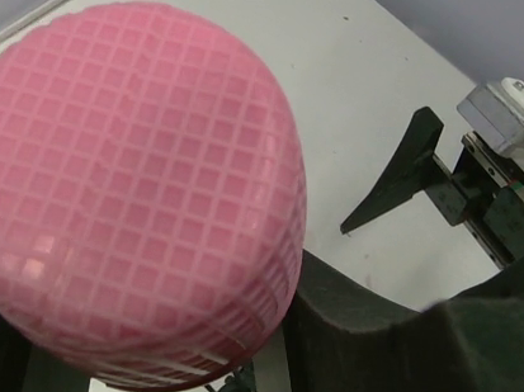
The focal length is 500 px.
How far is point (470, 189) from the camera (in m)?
0.362
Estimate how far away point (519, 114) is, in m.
0.269
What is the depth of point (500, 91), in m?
0.279
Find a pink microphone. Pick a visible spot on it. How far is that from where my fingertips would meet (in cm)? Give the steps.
Where the fingertips would meet: pixel (176, 215), depth ≈ 14.9 cm
Pink microphone: pixel (122, 175), depth ≈ 6.4 cm
Forward = object depth − fingertip depth = 6.4 − 14.9 = -8.5 cm
Right of the fingertips ≈ -0.3 cm
Down from the fingertips ≈ -1.6 cm
Straight-line distance = √(forward² + right² + down²) = √((-8.5)² + (-0.3)² + (-1.6)²) = 8.7 cm
